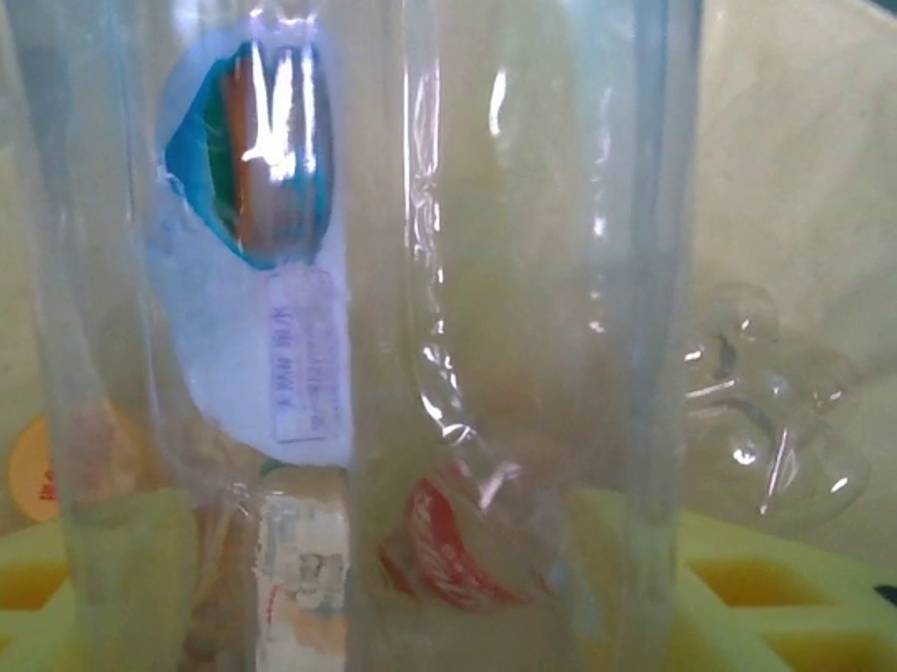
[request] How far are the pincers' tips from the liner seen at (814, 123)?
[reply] 0.125 m
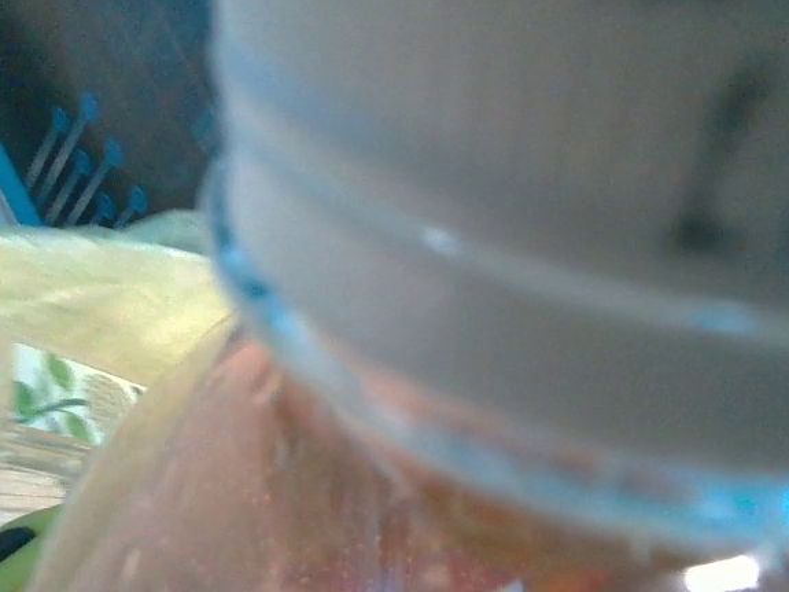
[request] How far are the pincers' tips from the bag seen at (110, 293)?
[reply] 0.125 m
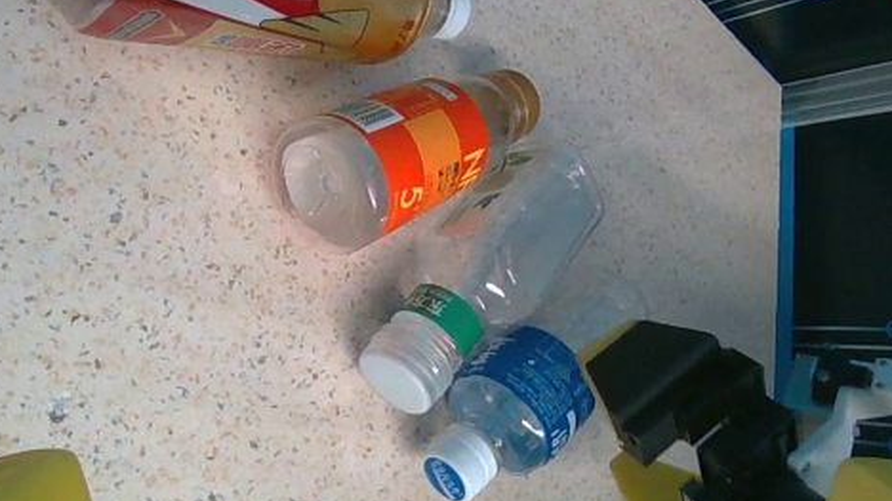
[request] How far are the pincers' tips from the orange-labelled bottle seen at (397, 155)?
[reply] 0.215 m
